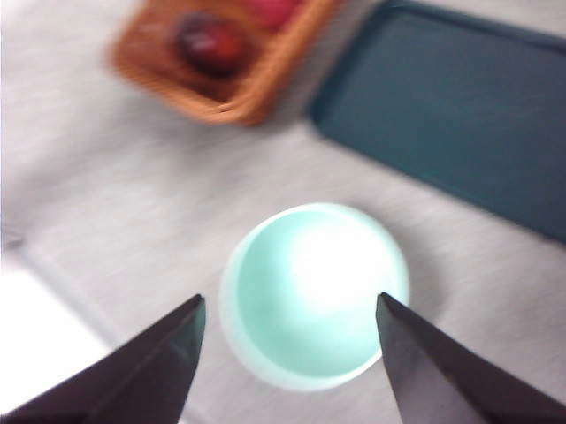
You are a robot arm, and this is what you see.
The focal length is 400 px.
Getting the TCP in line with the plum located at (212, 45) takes 74 mm left and 81 mm up.
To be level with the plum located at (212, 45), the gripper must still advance 307 mm.
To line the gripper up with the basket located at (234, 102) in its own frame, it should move 46 mm left and 37 mm up.
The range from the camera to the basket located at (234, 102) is 327 mm.
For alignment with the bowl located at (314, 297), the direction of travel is right.
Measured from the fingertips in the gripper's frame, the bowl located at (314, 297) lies 18 mm right, 103 mm down and 161 mm forward.
